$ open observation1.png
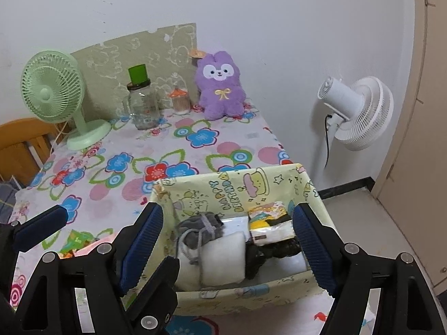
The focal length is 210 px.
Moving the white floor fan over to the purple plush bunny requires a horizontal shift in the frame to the left.
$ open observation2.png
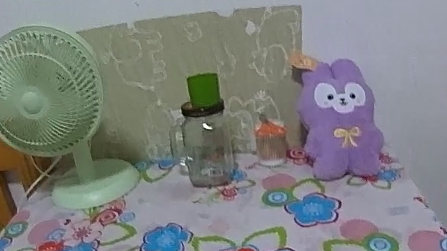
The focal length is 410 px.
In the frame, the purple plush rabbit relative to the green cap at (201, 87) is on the right.
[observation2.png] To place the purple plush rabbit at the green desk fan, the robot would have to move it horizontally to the left in the image.
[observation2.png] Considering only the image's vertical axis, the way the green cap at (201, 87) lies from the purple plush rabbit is up.
